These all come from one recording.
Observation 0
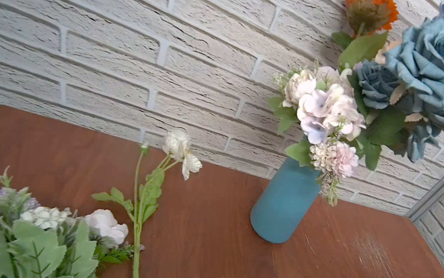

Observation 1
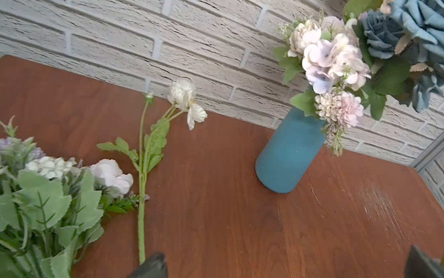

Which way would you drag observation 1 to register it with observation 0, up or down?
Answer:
Down.
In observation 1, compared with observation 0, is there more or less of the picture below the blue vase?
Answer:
More.
